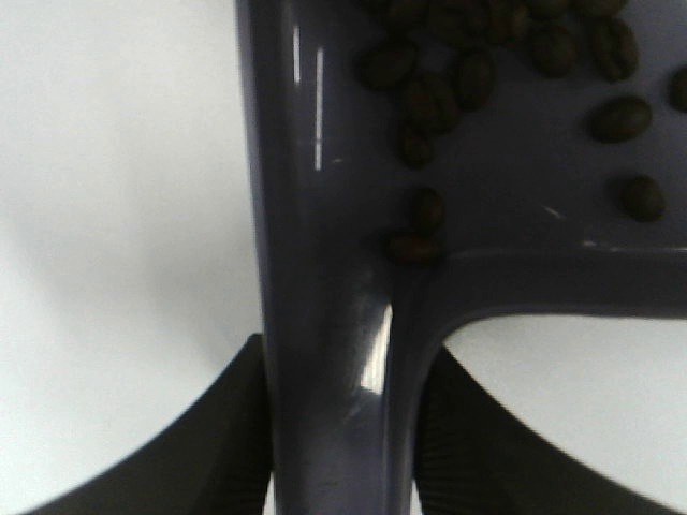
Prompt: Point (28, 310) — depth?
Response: 13.2cm.

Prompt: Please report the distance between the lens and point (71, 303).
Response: 13.0cm.

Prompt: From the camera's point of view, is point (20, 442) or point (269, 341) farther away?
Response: Point (20, 442).

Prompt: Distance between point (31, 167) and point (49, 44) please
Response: 2.7cm.

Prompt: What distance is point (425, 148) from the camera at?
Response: 11.2cm.

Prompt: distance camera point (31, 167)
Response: 11.5cm.

